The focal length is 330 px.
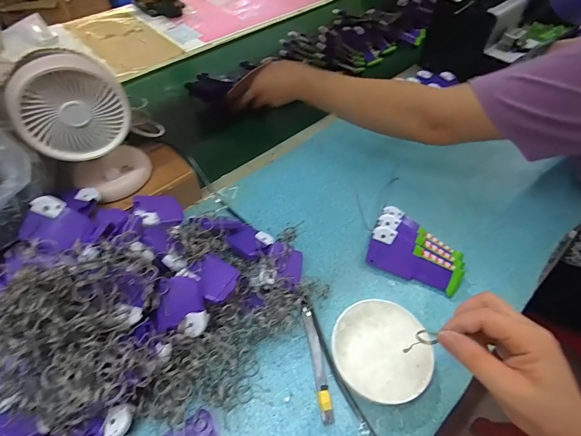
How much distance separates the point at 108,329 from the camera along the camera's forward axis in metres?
0.316

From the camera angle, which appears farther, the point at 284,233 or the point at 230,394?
the point at 284,233

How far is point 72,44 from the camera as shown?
2.730 ft

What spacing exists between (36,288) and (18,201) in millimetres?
118

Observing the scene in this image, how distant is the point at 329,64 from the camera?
29.92 inches

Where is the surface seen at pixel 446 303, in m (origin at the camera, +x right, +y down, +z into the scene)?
(0.195, 0.107, 0.414)

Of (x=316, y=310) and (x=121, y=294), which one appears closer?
(x=121, y=294)

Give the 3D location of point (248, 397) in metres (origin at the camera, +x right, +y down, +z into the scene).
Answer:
(-0.045, 0.193, 0.354)

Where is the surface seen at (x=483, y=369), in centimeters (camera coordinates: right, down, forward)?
(15.2, 12.0, 26.0)

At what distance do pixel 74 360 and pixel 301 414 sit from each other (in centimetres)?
22.2

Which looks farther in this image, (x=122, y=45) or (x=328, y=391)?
(x=122, y=45)

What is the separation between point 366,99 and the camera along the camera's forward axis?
0.497 m

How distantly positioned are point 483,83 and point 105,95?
45.8 centimetres

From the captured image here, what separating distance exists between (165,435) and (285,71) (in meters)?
0.519

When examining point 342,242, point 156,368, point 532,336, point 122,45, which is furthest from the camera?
point 122,45

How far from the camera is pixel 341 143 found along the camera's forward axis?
61.6cm

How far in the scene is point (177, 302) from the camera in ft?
1.149

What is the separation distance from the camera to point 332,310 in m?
0.411

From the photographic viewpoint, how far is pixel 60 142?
1.190 ft

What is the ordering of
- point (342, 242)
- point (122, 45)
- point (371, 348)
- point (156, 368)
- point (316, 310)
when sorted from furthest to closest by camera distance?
point (122, 45) → point (342, 242) → point (316, 310) → point (371, 348) → point (156, 368)

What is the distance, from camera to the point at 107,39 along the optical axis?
0.858 meters

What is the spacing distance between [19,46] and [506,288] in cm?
107.5

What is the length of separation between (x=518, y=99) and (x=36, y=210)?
57.0 centimetres
